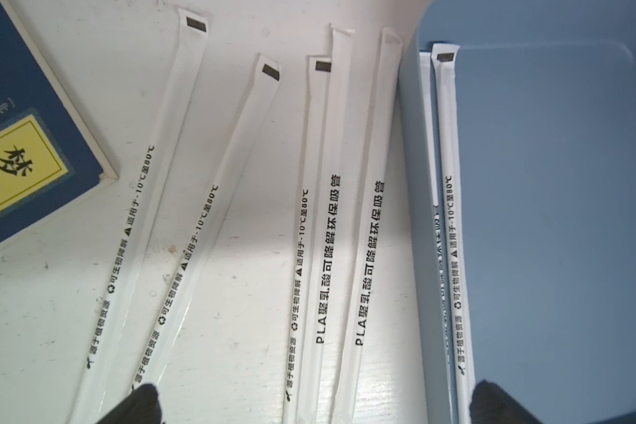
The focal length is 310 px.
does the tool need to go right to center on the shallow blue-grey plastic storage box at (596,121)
Yes.
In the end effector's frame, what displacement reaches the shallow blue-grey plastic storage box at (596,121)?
17.9 centimetres to the right, 5.0 centimetres up, 15.0 centimetres forward.
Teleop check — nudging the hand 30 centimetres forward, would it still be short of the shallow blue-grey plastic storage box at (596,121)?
No.
